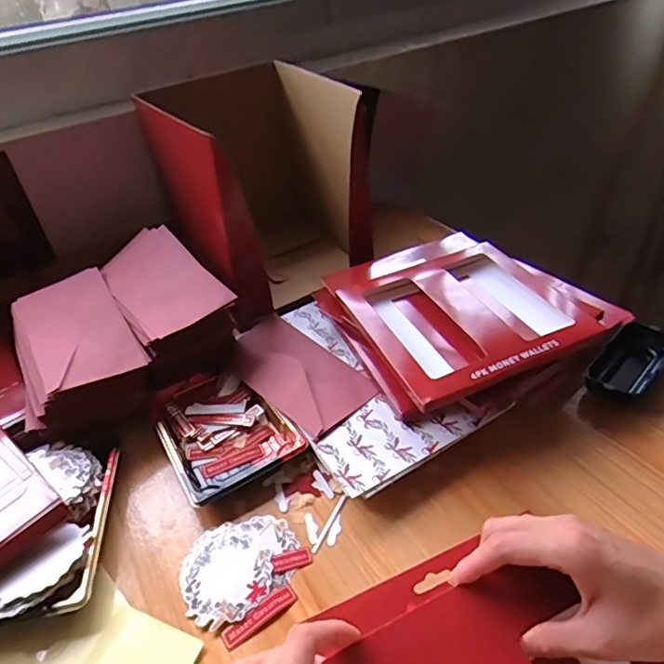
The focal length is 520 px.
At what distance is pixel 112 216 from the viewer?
0.749 m

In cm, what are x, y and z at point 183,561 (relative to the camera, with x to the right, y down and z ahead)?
(-12.0, 18.6, 42.5)

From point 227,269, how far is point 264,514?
0.294 meters

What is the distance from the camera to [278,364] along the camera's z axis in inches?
21.85

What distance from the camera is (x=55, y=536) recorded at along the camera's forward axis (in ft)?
1.402

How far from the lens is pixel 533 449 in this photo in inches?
18.60

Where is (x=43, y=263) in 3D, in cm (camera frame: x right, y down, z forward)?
(-39.9, -9.4, 72.3)

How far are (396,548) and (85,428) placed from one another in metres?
0.326

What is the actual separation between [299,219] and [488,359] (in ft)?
1.559

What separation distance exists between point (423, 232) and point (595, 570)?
60.7 centimetres

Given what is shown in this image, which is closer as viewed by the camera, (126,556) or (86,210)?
(126,556)

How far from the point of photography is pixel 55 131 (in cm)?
67.0

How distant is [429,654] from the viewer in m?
0.314

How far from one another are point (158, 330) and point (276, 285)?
0.719 feet

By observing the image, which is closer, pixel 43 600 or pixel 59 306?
pixel 43 600

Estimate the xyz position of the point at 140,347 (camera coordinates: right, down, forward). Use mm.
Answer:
(-195, 16, 533)

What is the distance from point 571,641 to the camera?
30.4 centimetres

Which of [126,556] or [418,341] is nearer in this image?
[126,556]

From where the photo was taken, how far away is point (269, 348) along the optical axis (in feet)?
1.907

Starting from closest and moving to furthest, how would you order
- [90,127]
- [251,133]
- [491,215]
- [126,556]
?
1. [126,556]
2. [90,127]
3. [251,133]
4. [491,215]

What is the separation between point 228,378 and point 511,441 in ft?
0.961

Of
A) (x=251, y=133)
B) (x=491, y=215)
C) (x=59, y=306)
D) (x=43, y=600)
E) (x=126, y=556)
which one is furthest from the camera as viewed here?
(x=491, y=215)

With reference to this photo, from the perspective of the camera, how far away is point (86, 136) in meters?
0.691
